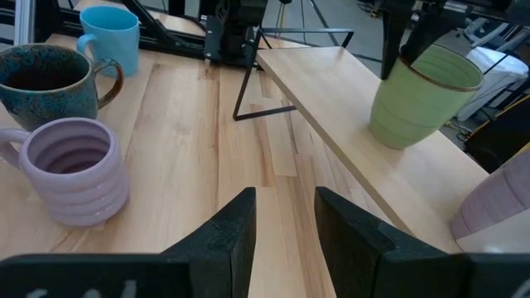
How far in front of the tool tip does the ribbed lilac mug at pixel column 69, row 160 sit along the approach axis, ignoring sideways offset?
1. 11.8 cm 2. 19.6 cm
2.
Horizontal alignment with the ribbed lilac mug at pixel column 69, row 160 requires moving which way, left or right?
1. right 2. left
2.
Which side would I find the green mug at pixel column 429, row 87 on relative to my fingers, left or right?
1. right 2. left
1.
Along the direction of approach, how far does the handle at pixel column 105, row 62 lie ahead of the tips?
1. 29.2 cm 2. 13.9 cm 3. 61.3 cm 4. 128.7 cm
1.
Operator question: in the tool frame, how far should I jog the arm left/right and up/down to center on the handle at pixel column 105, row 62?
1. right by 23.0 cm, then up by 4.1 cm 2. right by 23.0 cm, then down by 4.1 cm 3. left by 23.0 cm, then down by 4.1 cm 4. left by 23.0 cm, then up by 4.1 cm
4.
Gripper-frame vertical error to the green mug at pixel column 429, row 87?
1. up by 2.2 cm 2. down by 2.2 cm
1.
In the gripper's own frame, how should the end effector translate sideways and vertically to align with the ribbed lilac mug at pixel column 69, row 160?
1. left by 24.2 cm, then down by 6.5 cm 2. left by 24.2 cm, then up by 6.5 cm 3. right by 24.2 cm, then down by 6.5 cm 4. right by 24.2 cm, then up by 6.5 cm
1.
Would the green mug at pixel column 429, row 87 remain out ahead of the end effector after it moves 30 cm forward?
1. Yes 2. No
2.
